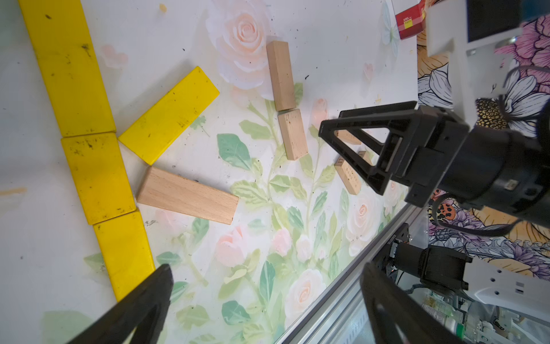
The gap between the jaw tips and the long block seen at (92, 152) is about 14.5 cm.
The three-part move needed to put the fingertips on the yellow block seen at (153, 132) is 9.4 cm left, 4.0 cm up and 9.1 cm forward.
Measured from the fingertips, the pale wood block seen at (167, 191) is 11.7 cm away.
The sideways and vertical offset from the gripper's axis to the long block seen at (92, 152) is 12.5 cm left and 3.5 cm up.
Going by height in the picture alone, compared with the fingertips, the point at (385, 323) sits lower.
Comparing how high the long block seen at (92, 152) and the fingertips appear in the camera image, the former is higher.
